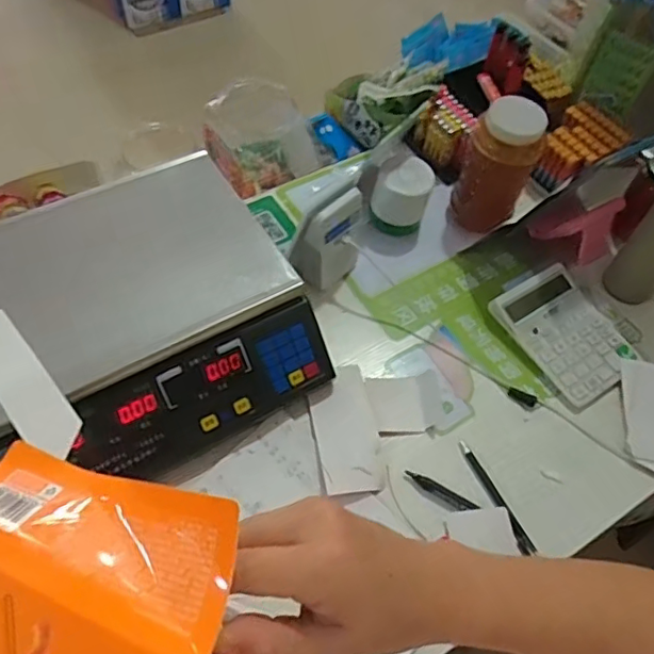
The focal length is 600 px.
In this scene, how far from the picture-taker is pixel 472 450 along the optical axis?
66.8 cm

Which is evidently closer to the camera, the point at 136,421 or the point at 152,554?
the point at 152,554

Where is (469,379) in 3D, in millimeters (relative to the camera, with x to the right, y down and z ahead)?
(169, 63, 719)

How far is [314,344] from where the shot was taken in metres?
0.666

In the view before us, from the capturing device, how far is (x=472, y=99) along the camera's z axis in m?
0.901

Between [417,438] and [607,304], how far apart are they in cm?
32.2

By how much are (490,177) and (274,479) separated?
43.9cm

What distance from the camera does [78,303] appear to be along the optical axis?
61.3cm

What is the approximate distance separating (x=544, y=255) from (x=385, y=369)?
288mm

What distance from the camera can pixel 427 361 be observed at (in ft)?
2.366

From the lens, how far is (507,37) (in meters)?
0.823

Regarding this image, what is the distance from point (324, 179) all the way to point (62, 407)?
0.472 meters

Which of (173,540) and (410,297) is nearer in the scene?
(173,540)

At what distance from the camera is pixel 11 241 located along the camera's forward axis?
58.2cm

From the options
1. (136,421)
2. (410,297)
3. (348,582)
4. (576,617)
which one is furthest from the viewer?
(410,297)

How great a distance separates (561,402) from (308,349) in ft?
0.999

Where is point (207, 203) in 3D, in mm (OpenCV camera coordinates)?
(-124, -128, 627)

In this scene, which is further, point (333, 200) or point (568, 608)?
point (333, 200)

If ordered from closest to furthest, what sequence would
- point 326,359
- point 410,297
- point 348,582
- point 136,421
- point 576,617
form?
point 348,582 < point 576,617 < point 136,421 < point 326,359 < point 410,297

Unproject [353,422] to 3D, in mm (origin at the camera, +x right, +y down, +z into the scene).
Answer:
(29, 106, 674)

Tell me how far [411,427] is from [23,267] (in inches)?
17.22

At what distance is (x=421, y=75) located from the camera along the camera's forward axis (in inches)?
34.21

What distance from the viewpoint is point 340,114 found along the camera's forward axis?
3.199 ft
